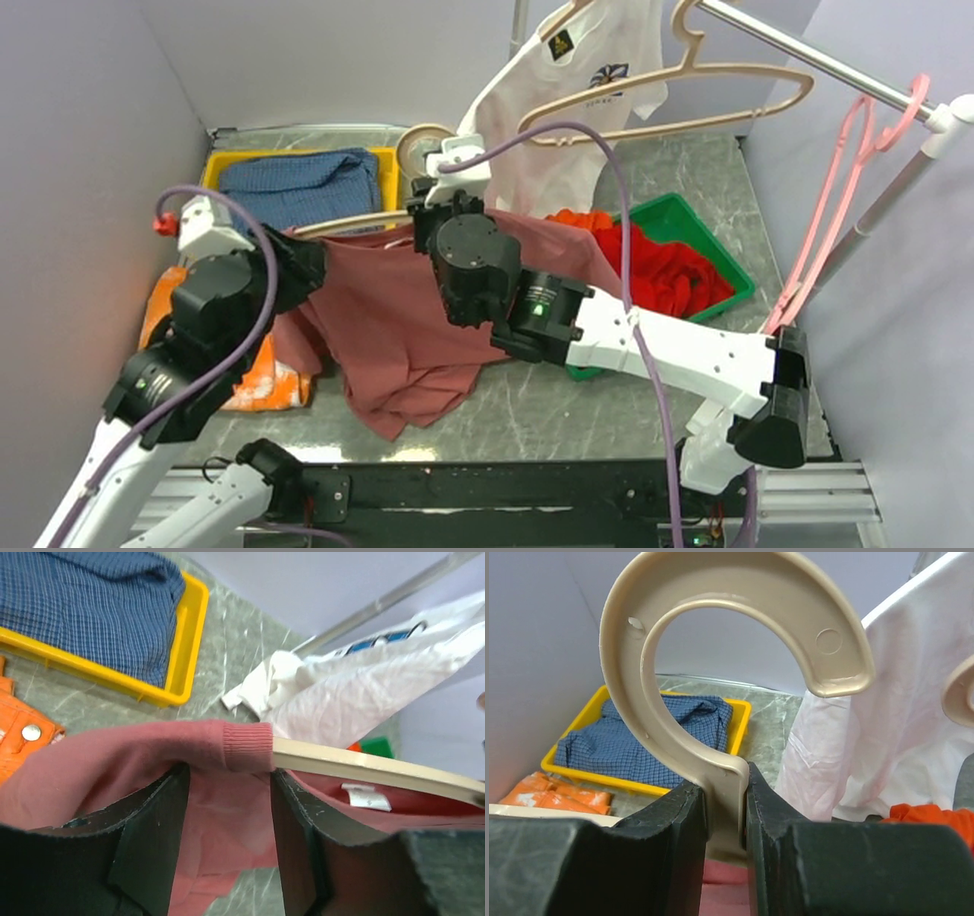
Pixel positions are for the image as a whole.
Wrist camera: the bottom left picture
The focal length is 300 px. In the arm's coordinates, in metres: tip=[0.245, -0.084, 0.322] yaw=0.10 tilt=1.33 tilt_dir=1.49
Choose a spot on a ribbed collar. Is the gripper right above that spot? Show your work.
Ribbed collar: at (236, 746)
Spot straight below the gripper: (229, 771)
Error right in the image ≈ -0.018 m, after correcting for the viewing angle (in raw pixels, the point is right of the landing spot)
Error up in the image ≈ 0.000 m
Image right, in the arm's axes = (cos(yaw), sin(yaw)) = (cos(0.10), sin(0.10)) = (0.995, 0.100)
Image up, in the arm's axes = (-sin(yaw), cos(yaw)) = (-0.100, 0.995)
Move = error right × image right + error up × image up = -0.018 × (0.995, 0.100) + 0.000 × (-0.100, 0.995) = (-0.018, -0.002) m
New position = tip + move = (0.245, -0.084) + (-0.018, -0.002) = (0.227, -0.086) m
Length of the move = √((-0.018)² + (-0.002)²) = 0.018 m
Lined up (within 0.02 m)? 0.018 < 0.02, so yes
